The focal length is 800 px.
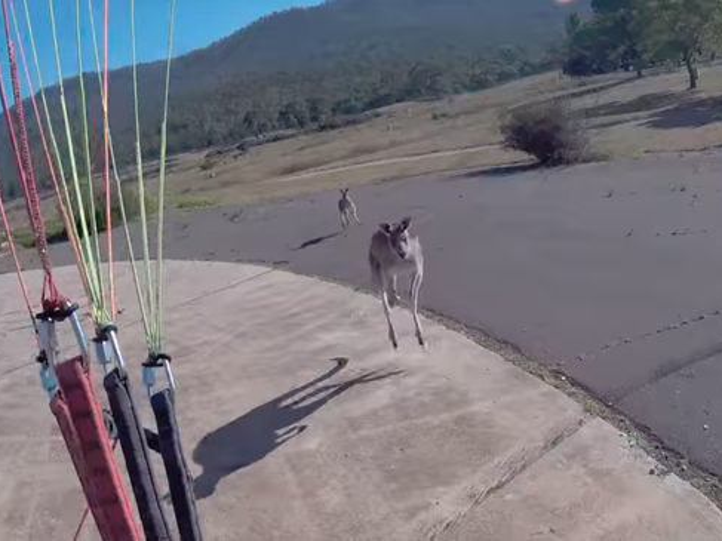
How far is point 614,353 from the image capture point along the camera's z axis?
9.26 meters

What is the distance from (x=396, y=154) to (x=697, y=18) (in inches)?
803

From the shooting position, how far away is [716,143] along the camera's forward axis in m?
24.8

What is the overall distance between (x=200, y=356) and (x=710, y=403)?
6365mm

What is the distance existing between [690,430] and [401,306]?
17.8 feet

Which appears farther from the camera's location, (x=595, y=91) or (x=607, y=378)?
(x=595, y=91)

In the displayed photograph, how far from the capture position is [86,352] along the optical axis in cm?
250

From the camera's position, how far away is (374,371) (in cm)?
956

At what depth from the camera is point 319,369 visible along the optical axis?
32.1ft

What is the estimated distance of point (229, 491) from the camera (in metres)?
7.29

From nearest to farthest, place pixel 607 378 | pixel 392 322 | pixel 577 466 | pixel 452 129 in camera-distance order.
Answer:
1. pixel 577 466
2. pixel 607 378
3. pixel 392 322
4. pixel 452 129

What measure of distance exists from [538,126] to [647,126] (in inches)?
453

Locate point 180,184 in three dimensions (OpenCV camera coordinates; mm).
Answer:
(-10926, -5191, 48207)

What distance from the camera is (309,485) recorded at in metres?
7.26

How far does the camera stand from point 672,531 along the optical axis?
6.03 meters

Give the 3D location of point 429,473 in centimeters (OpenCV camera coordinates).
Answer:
(61, 183, 725)

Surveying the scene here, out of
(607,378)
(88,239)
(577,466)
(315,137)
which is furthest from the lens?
(315,137)

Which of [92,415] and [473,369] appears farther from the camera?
[473,369]

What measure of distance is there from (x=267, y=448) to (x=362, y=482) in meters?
1.23

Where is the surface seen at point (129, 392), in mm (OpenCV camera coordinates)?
(-737, 387, 2541)

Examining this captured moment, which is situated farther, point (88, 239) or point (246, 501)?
point (246, 501)

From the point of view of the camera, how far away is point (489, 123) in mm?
47753

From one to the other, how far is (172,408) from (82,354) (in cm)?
33
